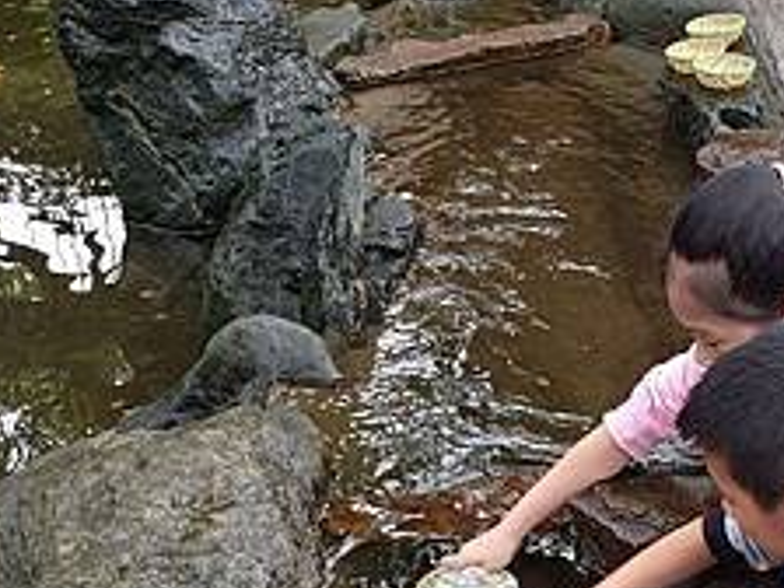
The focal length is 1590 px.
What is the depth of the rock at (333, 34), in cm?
626.6
